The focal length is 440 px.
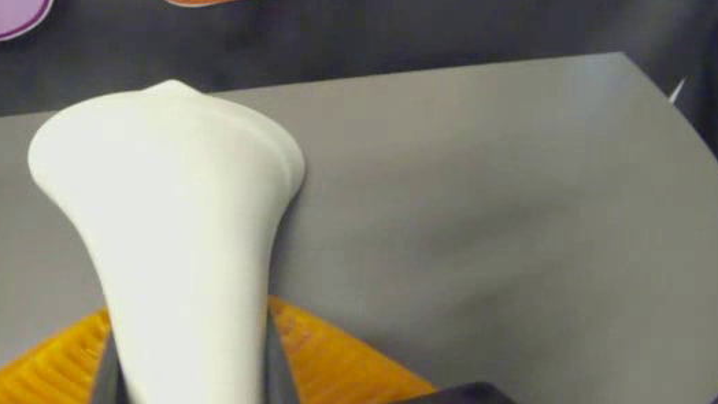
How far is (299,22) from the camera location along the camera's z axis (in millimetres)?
361

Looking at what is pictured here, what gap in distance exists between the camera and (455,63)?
457mm

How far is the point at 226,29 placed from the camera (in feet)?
1.14

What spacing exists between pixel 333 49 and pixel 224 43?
105 mm

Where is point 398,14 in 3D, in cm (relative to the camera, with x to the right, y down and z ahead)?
(4.7, -19.4, 38.0)

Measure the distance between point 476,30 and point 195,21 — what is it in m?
0.28

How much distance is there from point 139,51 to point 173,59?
3.4cm

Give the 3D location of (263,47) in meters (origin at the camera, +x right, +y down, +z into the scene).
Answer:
(-0.083, -0.162, 0.376)

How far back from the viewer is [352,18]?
0.37 meters

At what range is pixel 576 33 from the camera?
45.8cm

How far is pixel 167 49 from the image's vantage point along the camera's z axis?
349 mm

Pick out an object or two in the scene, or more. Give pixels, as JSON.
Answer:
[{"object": "garment steamer", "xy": [177, 259]}]

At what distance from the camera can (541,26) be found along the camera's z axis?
0.44 m

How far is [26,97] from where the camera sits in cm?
34.7

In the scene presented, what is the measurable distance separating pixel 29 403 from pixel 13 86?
41.9 centimetres
